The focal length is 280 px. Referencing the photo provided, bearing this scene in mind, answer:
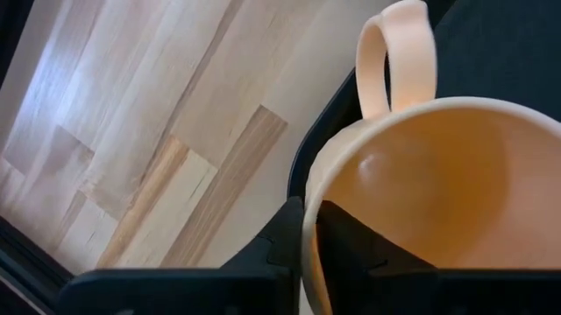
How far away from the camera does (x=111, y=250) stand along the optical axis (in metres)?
0.229

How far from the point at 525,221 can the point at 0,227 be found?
36.2 cm

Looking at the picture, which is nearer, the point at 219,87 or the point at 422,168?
the point at 422,168

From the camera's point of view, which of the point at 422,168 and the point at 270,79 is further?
the point at 270,79

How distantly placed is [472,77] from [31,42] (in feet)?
1.075

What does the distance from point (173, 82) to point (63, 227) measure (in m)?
0.157

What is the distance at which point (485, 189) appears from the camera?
0.361ft

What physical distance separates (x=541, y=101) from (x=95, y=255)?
33.3cm

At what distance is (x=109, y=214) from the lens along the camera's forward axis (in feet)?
0.746

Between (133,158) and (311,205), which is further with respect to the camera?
(133,158)

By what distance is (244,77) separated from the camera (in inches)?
7.79

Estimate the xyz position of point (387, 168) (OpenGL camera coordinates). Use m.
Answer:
(0.048, -0.004, -0.131)

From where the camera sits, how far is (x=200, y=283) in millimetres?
34

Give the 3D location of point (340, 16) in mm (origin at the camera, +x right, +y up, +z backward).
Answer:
(37, 93, -183)

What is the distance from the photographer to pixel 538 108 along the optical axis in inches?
6.45

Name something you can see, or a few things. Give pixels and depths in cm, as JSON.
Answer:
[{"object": "handle", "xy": [399, 52], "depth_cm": 8.1}]

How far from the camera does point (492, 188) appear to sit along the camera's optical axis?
108mm

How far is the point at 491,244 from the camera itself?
109 millimetres
